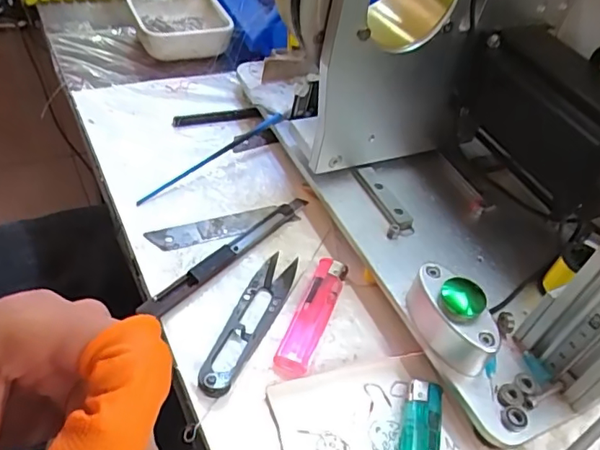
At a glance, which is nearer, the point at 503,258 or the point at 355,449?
the point at 355,449

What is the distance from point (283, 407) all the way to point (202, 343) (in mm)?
55

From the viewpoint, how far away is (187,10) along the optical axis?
52.1cm

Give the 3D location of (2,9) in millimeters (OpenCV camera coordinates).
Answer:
(-303, -220, 552)

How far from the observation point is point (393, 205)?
355mm

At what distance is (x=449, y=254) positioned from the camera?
33.9 cm

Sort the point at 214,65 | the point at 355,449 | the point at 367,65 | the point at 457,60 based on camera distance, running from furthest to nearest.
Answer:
1. the point at 214,65
2. the point at 457,60
3. the point at 367,65
4. the point at 355,449

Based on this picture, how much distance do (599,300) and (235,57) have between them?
1.203 feet

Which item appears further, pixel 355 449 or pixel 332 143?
pixel 332 143

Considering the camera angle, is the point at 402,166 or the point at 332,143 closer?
the point at 332,143

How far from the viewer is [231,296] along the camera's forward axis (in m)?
0.317

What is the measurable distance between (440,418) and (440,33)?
0.210 metres

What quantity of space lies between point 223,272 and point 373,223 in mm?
99

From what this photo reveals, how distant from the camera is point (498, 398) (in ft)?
0.901

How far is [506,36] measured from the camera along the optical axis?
0.328m

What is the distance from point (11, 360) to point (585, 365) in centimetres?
25.1

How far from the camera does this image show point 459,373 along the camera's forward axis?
0.284 metres

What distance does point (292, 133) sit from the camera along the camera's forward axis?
38.0 centimetres

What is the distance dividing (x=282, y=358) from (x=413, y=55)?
7.36 inches

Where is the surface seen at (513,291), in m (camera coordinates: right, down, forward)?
(0.128, 0.040, 0.325)

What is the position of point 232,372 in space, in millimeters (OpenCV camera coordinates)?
(-35, 76, 279)

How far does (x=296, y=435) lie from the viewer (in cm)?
26.7

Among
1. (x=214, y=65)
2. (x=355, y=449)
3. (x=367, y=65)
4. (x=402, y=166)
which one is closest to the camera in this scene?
(x=355, y=449)
